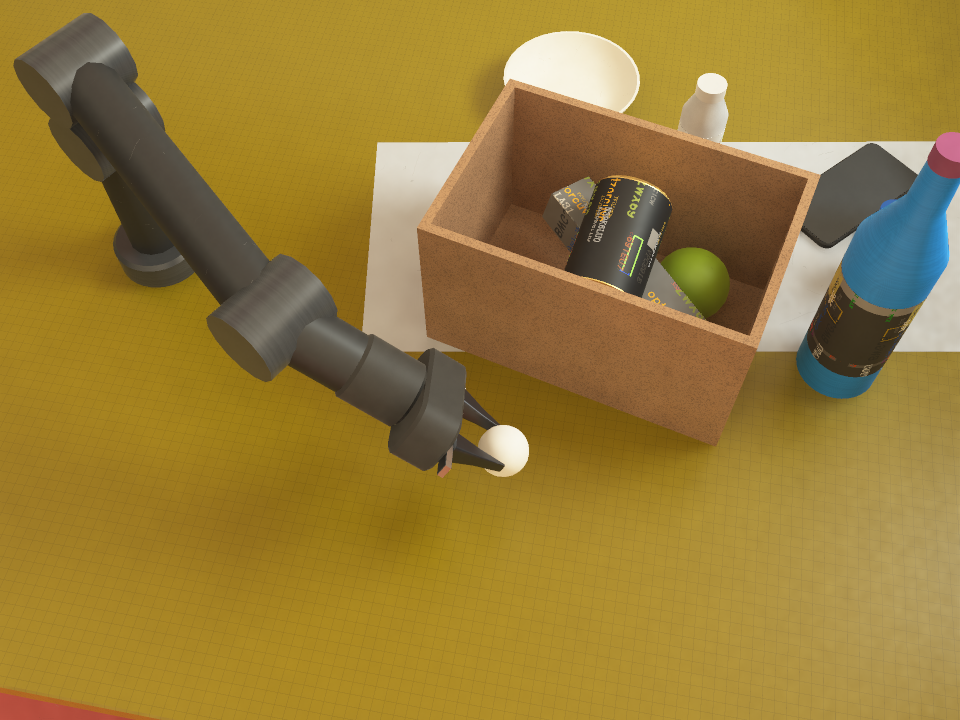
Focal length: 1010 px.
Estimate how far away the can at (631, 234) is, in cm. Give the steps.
True size ~ 7.1 cm
Edges: (583, 218), (659, 244)
Size in pixels = sqrt((659 - 583)**2 + (244 - 218)**2) = 80 px
Depth = focal length * true size / size in pixels = 1010 * 7.1 / 80 = 89.6 cm
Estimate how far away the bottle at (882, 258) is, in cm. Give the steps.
True size ~ 7.5 cm
Edges: (852, 239), (931, 289)
Size in pixels = sqrt((931 - 852)**2 + (289 - 239)**2) = 93 px
Depth = focal length * true size / size in pixels = 1010 * 7.5 / 93 = 81.5 cm
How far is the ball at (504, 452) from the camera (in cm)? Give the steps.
True size ~ 4.1 cm
Edges: (497, 426), (511, 475)
Size in pixels = sqrt((511 - 497)**2 + (475 - 426)**2) = 51 px
Depth = focal length * true size / size in pixels = 1010 * 4.1 / 51 = 81.2 cm
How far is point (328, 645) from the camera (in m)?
0.843
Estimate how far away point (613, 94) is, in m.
1.173
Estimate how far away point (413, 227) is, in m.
1.081
